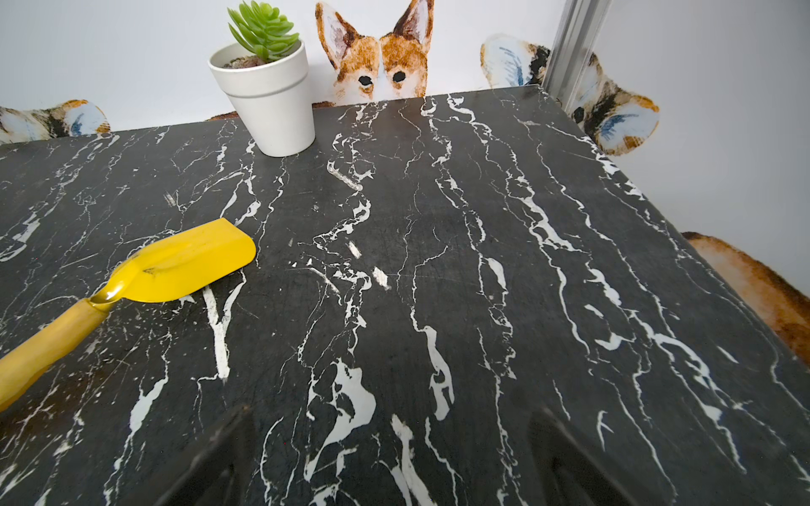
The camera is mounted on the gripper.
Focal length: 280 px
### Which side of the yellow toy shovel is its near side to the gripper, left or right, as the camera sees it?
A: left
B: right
B

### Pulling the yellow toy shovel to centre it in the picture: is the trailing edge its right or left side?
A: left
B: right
A

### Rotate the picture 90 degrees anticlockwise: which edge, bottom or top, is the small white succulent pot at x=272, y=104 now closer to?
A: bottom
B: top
A

